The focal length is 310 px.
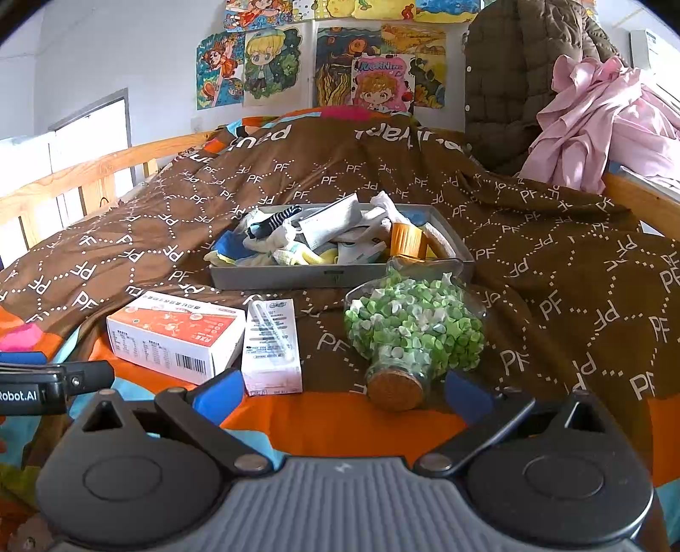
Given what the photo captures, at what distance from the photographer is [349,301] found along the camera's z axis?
1.001ft

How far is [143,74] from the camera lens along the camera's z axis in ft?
3.466

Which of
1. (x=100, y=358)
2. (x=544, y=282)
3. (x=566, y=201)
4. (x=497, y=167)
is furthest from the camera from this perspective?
(x=497, y=167)

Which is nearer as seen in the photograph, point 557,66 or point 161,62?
point 557,66

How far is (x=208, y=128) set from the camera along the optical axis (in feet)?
3.917

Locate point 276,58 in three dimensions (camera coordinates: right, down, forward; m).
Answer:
(-0.279, -0.975, 1.010)

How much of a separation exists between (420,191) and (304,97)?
797 millimetres

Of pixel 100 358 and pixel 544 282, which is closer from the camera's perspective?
pixel 100 358

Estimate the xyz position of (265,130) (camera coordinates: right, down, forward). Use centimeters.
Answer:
(-23.3, -49.0, 82.7)

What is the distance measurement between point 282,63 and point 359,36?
0.331 meters

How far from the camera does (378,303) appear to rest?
30.2 centimetres

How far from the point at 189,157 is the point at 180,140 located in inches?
4.87

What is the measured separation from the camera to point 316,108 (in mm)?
829

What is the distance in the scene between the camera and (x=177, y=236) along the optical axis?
0.458 metres

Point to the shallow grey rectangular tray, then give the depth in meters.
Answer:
(298, 278), 0.388 meters

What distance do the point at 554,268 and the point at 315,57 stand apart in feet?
3.904

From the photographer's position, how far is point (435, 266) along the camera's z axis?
0.329 m

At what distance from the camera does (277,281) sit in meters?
0.392
